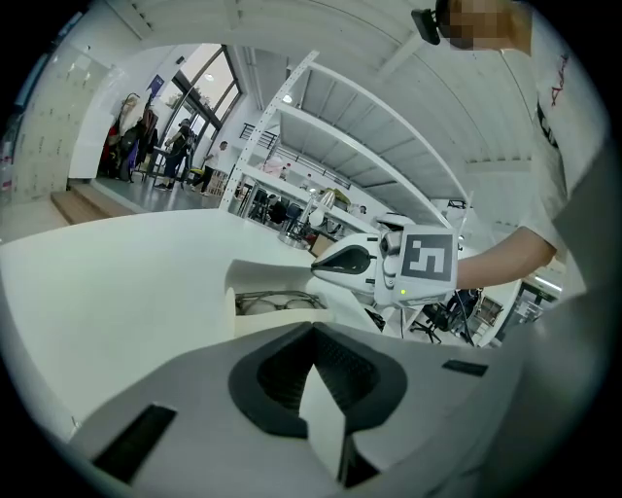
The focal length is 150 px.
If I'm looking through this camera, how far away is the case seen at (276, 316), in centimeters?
17.9 centimeters.

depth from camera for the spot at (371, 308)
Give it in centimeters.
175.4 centimeters.

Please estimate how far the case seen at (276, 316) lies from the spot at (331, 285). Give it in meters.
0.253 meters.

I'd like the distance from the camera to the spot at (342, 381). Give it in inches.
2.5 inches.

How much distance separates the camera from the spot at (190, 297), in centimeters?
14.8 centimeters.

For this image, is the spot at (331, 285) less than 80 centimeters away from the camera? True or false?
True.

